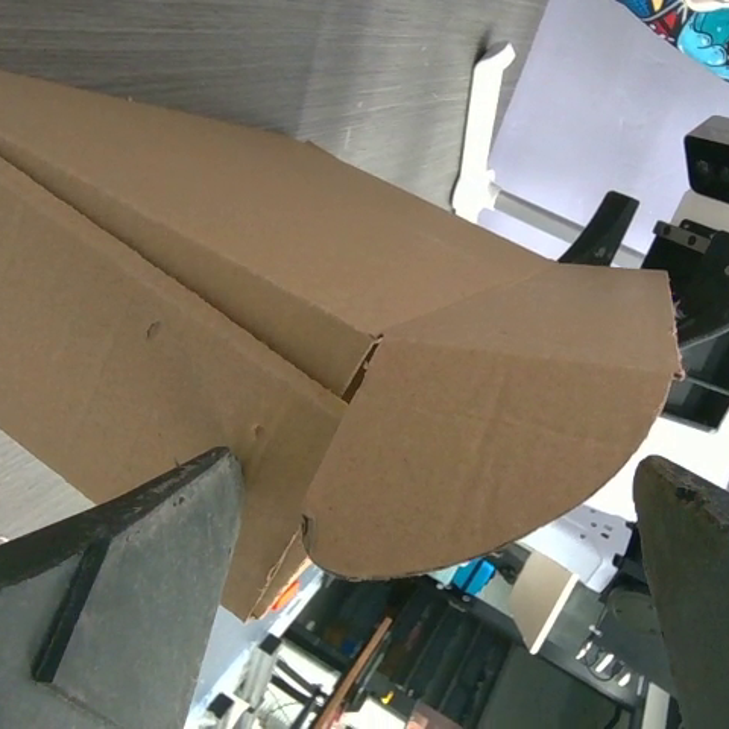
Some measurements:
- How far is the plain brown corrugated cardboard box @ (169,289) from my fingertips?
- approx. 68 millimetres
